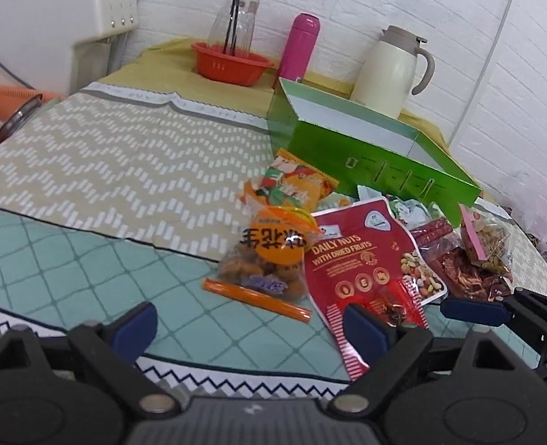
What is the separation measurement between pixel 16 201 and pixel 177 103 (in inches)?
11.78

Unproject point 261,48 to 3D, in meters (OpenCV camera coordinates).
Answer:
(-0.027, -0.439, 0.751)

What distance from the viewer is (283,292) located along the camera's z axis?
0.210 m

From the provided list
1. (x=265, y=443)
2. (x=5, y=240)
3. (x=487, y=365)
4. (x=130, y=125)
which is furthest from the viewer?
(x=130, y=125)

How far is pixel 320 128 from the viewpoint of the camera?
0.329 meters

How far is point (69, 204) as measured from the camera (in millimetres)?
222

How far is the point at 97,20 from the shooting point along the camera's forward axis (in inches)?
18.63

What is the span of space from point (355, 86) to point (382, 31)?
182mm

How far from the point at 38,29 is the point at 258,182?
58.4 centimetres

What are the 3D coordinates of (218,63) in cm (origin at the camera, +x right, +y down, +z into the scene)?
(-10.9, -32.1, 60.7)

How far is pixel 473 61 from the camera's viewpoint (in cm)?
76.2

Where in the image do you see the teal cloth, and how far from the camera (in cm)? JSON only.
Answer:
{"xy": [68, 259], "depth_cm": 18.2}

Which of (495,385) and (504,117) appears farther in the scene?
(504,117)

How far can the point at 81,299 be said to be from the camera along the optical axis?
16.5 centimetres

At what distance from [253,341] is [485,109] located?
3.414 feet

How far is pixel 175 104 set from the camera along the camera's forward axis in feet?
1.449

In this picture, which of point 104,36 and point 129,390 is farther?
point 104,36

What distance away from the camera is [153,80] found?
20.64 inches
